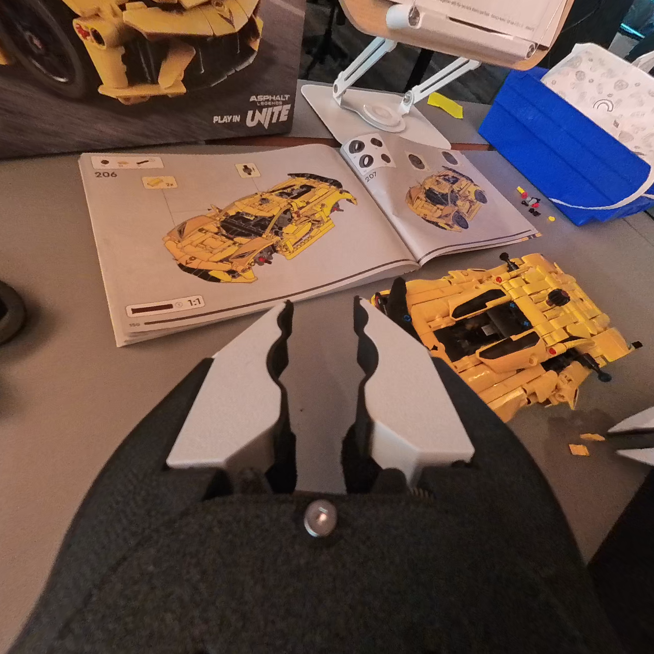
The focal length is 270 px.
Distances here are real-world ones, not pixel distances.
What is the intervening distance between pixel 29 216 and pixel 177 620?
11.22 inches

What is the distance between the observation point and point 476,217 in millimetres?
368

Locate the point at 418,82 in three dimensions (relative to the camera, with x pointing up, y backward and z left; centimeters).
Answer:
(175.7, -197.2, -66.0)

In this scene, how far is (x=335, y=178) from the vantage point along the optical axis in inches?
12.00

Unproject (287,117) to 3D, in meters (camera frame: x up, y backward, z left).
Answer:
(0.250, -0.327, 0.047)

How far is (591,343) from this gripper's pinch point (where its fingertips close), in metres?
0.224

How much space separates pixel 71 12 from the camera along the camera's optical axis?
0.183 m

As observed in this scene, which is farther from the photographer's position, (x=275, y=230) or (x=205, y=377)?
(x=275, y=230)

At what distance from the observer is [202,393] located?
0.079 meters

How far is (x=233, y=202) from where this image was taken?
0.851 feet

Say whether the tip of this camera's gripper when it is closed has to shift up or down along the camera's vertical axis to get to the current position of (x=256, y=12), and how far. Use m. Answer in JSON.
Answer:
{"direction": "up", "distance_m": 0.260}

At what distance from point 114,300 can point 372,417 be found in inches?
7.63

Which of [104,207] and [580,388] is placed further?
[580,388]

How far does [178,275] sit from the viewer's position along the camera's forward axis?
206 mm

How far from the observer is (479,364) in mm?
187

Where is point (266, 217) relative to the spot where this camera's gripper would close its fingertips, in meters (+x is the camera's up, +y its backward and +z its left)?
(0.090, -0.108, 0.058)

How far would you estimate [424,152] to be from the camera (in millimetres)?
399

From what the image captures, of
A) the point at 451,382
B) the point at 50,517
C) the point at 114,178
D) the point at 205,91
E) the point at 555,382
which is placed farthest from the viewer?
the point at 205,91

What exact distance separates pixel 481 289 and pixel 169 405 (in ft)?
0.726

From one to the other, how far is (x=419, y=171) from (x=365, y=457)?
36.4cm

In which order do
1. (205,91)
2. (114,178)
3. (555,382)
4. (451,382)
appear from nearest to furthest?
(451,382)
(555,382)
(114,178)
(205,91)

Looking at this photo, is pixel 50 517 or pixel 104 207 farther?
pixel 104 207

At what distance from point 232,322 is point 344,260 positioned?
11.6 centimetres

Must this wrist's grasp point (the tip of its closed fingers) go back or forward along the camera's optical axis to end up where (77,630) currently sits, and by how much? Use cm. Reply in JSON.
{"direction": "back", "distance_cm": 11.5}

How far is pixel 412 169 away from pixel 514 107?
0.946 ft

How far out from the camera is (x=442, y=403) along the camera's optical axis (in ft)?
0.253

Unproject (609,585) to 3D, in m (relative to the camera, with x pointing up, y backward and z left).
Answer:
(-0.166, -0.176, -0.181)
